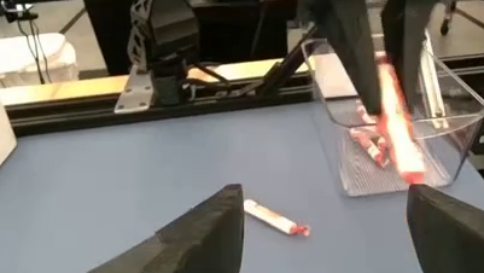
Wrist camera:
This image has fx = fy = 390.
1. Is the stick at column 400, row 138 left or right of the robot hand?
right
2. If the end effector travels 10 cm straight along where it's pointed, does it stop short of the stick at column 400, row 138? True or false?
false
